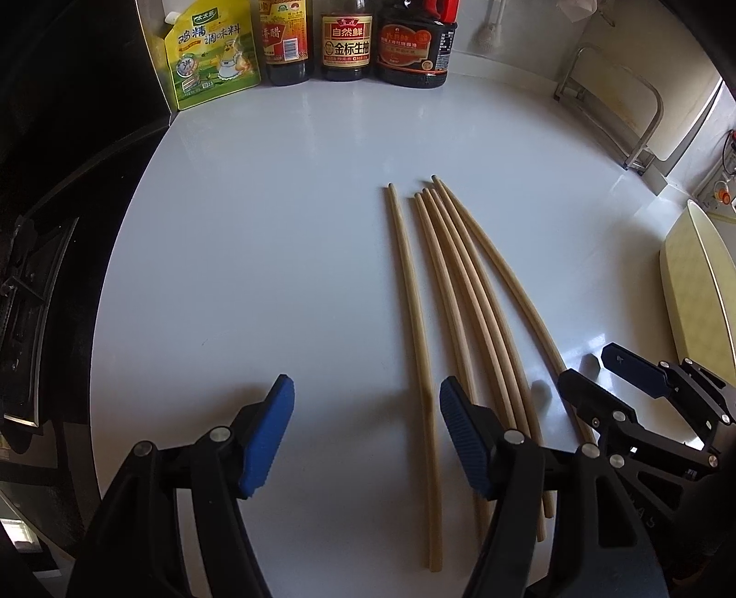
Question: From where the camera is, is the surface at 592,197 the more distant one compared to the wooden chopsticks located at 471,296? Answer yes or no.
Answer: Yes

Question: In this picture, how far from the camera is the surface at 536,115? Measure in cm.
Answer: 28.6

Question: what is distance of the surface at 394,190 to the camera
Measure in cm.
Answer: 18.4

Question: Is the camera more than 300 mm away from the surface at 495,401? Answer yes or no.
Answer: No

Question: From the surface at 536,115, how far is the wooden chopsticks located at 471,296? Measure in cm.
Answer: 36.2

